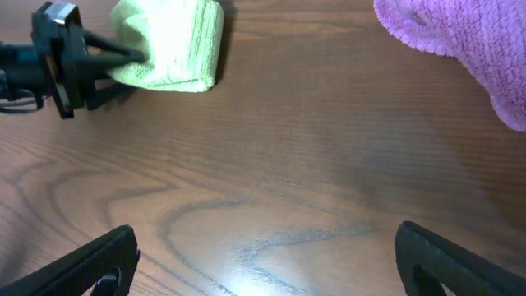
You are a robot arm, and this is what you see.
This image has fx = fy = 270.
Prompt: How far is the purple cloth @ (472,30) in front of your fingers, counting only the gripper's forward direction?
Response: 9.8 centimeters

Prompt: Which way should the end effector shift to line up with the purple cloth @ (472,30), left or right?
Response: right

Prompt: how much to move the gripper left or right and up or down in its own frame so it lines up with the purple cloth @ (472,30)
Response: 12.3 centimeters right and 6.9 centimeters up

